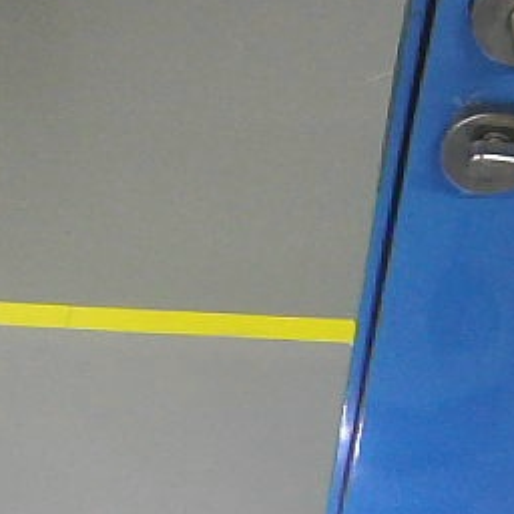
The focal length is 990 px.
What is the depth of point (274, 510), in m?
1.50
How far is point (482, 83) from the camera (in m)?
0.52
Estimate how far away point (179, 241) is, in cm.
187.1
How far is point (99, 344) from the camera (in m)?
1.72
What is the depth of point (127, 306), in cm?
177.2
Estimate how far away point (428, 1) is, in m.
0.49
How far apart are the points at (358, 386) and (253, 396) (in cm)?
91.3
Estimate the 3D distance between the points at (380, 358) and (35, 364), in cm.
109.2
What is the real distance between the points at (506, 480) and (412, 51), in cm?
36.9
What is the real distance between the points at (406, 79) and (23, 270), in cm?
138.3
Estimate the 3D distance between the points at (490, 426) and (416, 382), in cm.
7.1
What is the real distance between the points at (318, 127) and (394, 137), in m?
1.59
